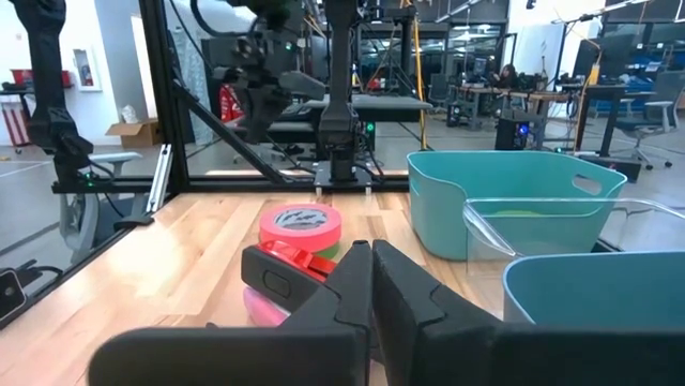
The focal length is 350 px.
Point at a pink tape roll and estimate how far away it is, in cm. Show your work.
Pixel: (301, 224)
Edge pixels: (260, 227), (340, 227)
Size in pixels = 340 - 260 = 80 px
Real size: about 11.1 cm
Depth = focal length * real size / size in pixels = 350 * 11.1 / 80 = 48.6 cm
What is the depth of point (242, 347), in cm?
3.5
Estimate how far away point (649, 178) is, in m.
3.392
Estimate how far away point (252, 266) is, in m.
0.349
